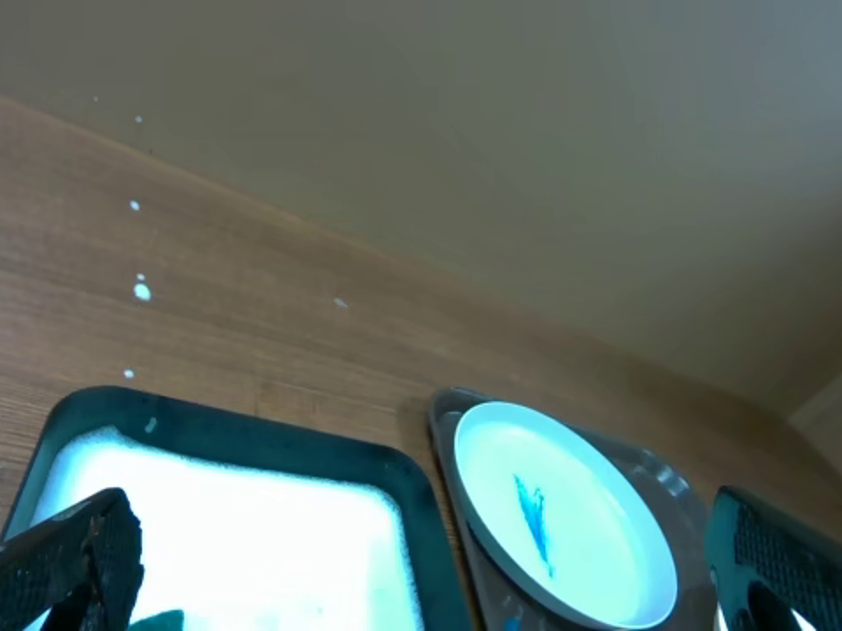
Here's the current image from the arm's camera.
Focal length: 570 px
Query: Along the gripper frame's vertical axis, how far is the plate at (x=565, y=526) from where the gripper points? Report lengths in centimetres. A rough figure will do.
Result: 24 centimetres down.
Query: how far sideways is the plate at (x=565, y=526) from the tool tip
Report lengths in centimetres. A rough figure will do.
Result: 10 centimetres to the right.
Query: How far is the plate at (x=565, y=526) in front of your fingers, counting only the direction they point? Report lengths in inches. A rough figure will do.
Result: 9 inches.
